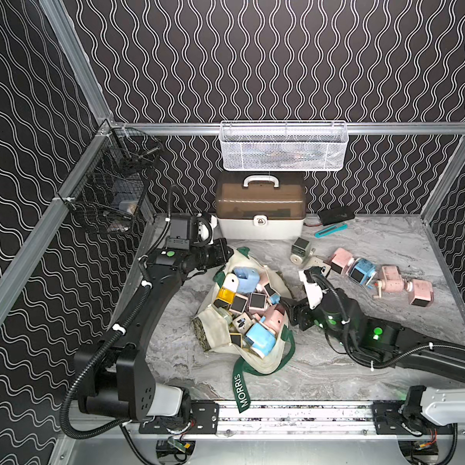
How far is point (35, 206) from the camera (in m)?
0.662
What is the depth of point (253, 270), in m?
0.909
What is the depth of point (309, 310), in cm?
65.3
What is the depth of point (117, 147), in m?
0.956
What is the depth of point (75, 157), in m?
0.799
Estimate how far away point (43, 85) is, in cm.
68.9
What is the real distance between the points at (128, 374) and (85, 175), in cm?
60.1
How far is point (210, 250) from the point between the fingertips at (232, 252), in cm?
11.7
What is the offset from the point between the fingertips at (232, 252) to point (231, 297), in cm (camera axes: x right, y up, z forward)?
-0.2, -12.9, -0.6
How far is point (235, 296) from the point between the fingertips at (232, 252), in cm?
13.3
